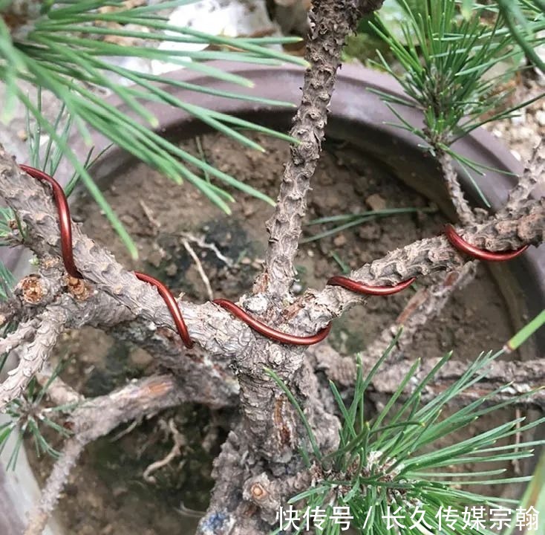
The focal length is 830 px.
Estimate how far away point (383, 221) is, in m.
0.536
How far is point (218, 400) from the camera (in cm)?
46.0
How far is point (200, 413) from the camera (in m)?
0.515
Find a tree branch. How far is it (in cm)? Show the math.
Position in the image: (455, 189)
Edges: (441, 151), (468, 224)
Span in pixels = √((468 − 441)² + (224 − 151)²) = 78 px
True span ≈ 4.0 cm
Depth = focal length × true span ÷ span in pixels = 830 × 4.0 ÷ 78 = 42.6 cm
